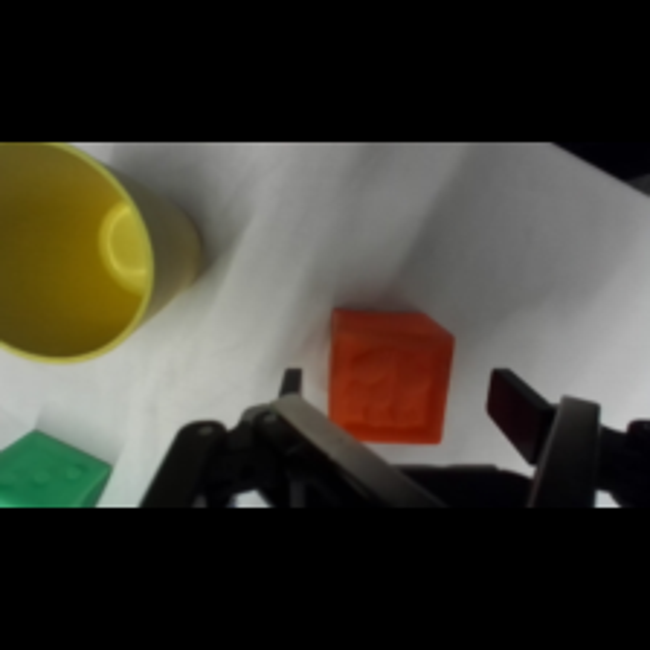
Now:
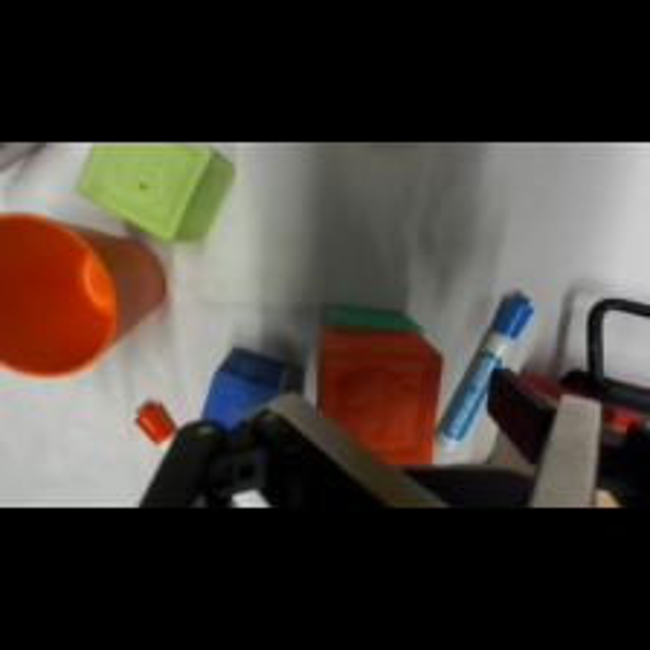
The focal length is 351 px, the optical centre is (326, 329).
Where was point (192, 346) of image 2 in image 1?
out of view
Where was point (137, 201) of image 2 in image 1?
out of view
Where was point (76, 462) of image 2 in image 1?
out of view
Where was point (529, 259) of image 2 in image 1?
hidden
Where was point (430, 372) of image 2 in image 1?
moved
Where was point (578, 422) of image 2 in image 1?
on the gripper
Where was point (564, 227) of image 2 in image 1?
hidden
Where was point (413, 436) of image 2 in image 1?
moved
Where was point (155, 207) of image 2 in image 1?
out of view
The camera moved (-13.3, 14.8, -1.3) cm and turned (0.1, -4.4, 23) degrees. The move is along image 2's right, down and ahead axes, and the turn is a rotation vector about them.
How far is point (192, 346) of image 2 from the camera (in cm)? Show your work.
Match in image 1: out of view, so can't triangulate
Depth by eye ≈ 25.6 cm
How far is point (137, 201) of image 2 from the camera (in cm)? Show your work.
Match in image 1: out of view, so can't triangulate
Depth by eye ≈ 18.8 cm
